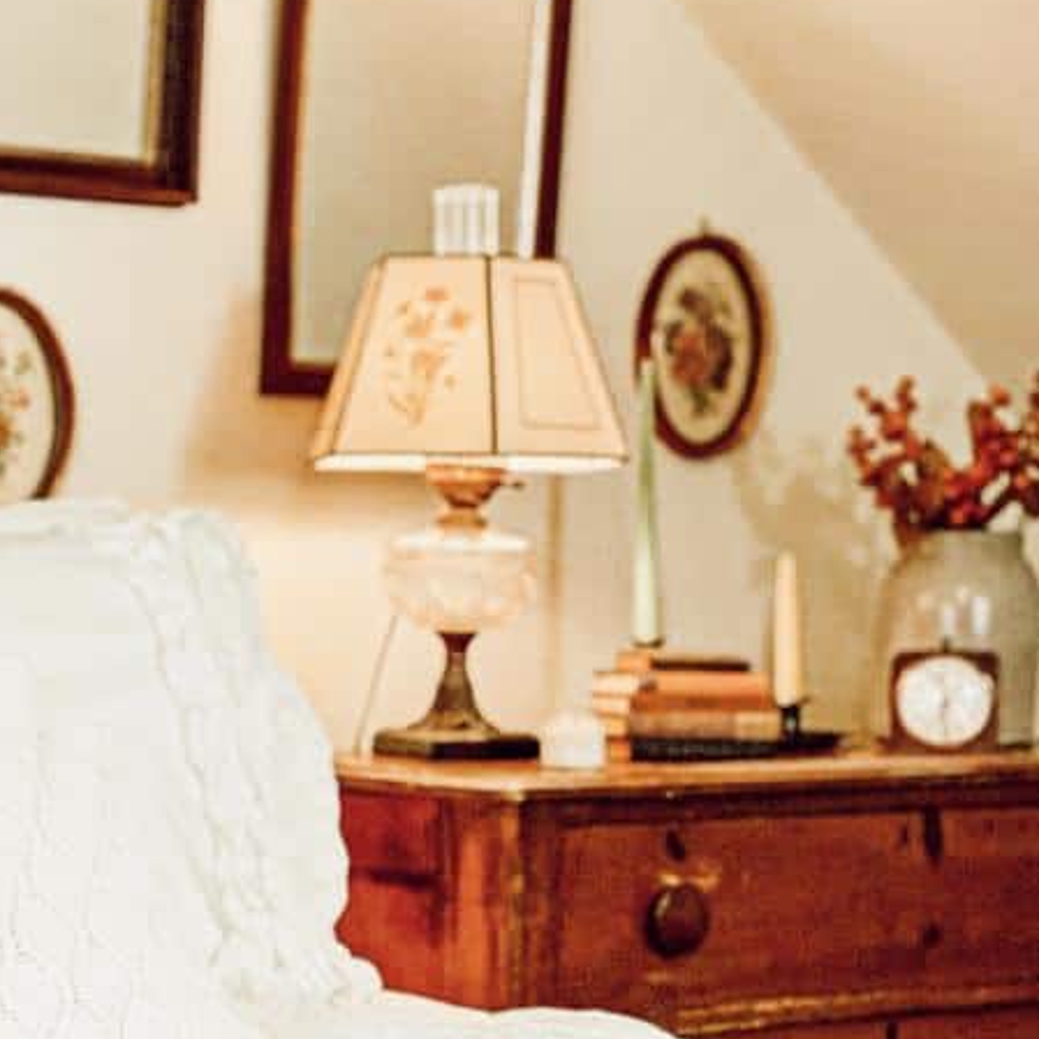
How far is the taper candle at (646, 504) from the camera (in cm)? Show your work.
Edges: (648, 359), (646, 650)
Real size ≈ 31.6 cm
Size in the image = √((648 - 646)² + (650 - 359)²) = 291 px
Focal length ≈ 3240 px
Depth = focal length · real size / size in the image = 3240 · 31.6 / 291 = 351.8 cm
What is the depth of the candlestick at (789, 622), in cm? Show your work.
Edges: (783, 553), (788, 709)
Real size ≈ 16.9 cm
Size in the image = √((788 - 783)² + (709 - 553)²) = 156 px
Depth = focal length · real size / size in the image = 3240 · 16.9 / 156 = 351.0 cm
